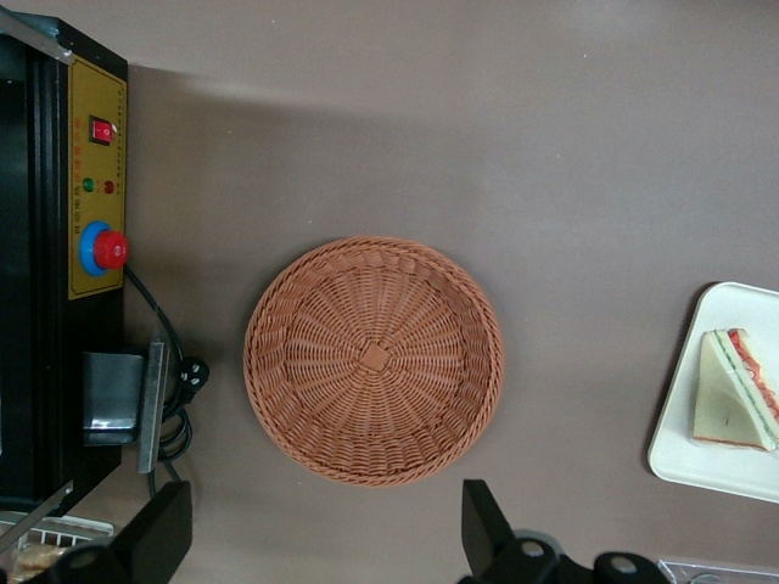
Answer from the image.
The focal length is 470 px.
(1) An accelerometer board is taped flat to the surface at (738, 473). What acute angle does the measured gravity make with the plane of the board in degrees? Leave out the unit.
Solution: 89
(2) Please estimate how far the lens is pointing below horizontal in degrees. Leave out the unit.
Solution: 82
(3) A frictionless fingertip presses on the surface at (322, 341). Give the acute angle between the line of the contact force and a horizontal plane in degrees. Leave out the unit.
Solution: 88
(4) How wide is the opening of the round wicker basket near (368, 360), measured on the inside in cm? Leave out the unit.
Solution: 27.1
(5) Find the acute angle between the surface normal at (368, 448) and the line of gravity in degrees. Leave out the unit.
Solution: 39
